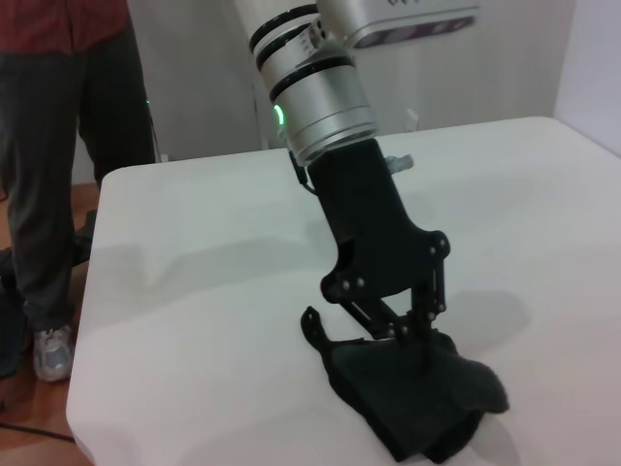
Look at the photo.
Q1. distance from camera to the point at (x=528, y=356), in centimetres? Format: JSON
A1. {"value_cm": 41.7}

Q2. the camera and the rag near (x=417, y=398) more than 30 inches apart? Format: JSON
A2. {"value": false}

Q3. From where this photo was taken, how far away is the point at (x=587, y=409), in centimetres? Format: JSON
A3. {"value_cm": 37.7}

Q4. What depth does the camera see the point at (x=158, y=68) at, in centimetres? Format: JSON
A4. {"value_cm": 161.0}

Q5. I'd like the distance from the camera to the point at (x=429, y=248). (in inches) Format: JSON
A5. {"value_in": 13.5}

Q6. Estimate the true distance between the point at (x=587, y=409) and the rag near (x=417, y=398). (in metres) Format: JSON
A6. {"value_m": 0.120}

